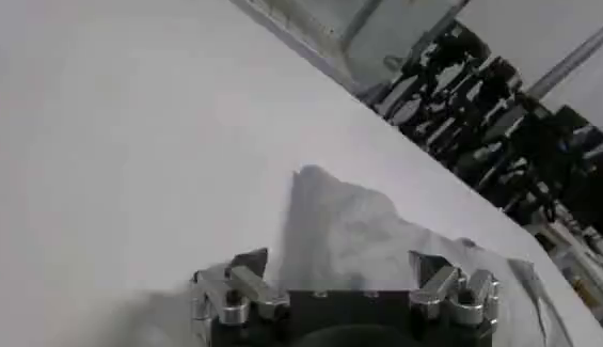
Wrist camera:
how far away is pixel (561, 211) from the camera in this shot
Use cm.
Estimated at 189 cm.
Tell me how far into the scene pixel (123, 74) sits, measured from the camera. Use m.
Maybe 0.26 m.
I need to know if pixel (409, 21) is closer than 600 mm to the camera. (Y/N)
N
